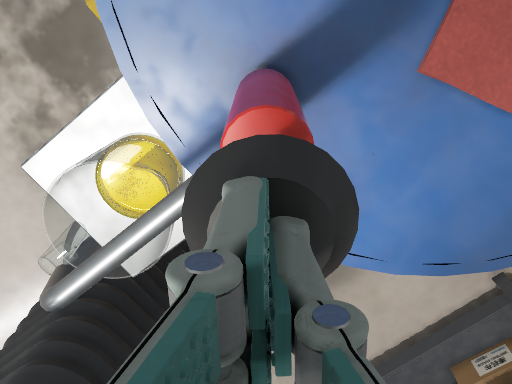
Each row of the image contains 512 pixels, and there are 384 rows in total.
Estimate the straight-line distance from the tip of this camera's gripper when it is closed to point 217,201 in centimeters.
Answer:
2.6

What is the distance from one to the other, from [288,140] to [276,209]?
0.022 metres

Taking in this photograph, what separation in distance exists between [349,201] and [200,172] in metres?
0.049

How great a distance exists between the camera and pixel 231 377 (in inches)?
3.81

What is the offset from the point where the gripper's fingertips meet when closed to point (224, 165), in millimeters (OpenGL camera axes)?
(-13, 30, -14)

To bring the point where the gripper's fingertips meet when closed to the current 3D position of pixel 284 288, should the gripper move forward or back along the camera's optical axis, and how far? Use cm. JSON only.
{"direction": "back", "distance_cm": 2.6}

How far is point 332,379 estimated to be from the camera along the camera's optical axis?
83 mm

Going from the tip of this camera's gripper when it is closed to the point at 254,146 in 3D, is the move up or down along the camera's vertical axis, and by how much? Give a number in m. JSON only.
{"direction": "up", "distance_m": 0.036}

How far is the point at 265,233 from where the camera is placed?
0.375 ft

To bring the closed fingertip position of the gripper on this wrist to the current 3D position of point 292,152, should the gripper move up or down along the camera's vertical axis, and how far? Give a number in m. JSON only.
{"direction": "up", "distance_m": 0.034}

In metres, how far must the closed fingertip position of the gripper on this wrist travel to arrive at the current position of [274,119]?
0.111

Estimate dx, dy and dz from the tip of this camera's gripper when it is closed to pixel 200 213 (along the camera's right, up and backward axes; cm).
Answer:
(-2.1, 1.5, -1.6)

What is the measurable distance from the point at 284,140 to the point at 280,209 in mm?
22

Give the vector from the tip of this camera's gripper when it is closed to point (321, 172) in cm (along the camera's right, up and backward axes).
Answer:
(1.7, 2.8, -1.3)

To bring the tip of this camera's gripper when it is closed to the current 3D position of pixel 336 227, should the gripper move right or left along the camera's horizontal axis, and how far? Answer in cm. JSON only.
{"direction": "right", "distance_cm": 2.2}

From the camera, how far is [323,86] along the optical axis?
0.378m

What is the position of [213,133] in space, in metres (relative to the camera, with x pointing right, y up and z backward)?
(-0.036, 0.049, -0.393)

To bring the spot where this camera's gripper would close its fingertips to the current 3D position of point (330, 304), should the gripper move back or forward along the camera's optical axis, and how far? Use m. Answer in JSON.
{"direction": "back", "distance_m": 0.034}

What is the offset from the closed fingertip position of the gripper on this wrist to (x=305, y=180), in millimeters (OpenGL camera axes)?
(11, 25, -9)

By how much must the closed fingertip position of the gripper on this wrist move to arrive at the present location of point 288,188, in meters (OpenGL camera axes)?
(0.006, 0.023, -0.008)
